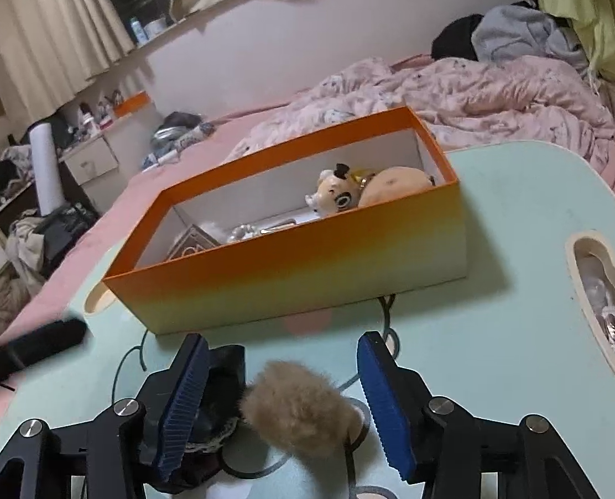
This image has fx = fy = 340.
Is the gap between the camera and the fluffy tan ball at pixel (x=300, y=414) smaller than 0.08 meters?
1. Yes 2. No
2.
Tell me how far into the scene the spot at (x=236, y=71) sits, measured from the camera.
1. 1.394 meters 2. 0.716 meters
1.
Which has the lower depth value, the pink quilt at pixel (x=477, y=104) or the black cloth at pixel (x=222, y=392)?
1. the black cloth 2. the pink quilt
1.
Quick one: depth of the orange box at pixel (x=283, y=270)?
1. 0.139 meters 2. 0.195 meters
2.
